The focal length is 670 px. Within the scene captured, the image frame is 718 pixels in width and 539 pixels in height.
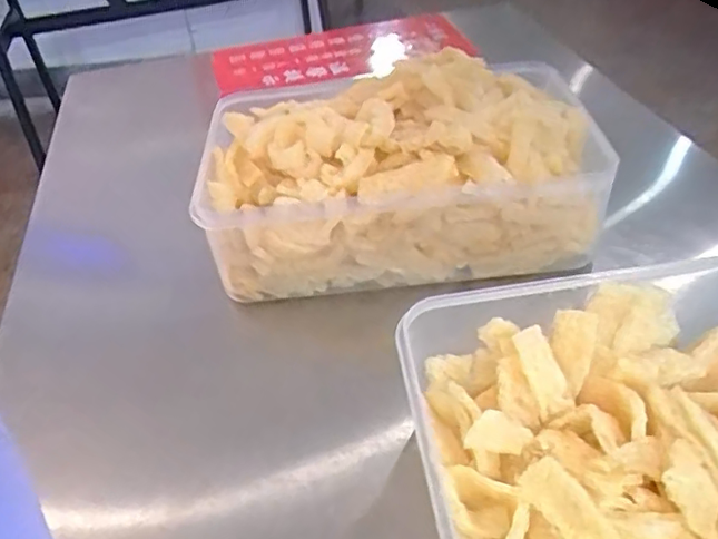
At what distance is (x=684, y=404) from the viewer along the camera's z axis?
1.331 ft

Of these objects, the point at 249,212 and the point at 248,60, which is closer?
the point at 249,212

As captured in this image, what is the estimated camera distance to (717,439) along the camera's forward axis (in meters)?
0.381

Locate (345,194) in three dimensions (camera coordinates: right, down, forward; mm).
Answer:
(-11, -63, 563)

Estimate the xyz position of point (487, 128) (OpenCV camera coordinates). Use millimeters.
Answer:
(111, -122, 582)

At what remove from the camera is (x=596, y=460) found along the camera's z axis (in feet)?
1.291

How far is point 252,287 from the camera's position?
0.595 metres

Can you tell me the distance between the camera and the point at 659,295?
45.2 cm

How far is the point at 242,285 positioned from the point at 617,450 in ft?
1.124

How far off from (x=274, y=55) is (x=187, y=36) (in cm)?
164.3

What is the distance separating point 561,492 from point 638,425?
0.201 feet

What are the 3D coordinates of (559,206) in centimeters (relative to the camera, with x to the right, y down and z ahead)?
(16.8, -5.3, 56.4)

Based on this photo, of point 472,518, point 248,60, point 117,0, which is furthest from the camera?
point 117,0

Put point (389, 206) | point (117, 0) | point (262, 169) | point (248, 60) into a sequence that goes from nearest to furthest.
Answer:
point (389, 206)
point (262, 169)
point (248, 60)
point (117, 0)

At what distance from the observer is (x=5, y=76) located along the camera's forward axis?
2057mm

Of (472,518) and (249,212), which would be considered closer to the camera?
(472,518)

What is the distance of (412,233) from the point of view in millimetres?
568

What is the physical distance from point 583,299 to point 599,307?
0.012 meters

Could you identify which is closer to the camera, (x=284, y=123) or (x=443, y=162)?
(x=443, y=162)

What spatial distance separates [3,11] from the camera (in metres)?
2.255

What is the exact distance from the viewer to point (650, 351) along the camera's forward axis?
46.2 cm

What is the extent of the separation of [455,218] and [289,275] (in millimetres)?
149

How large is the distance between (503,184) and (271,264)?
206mm
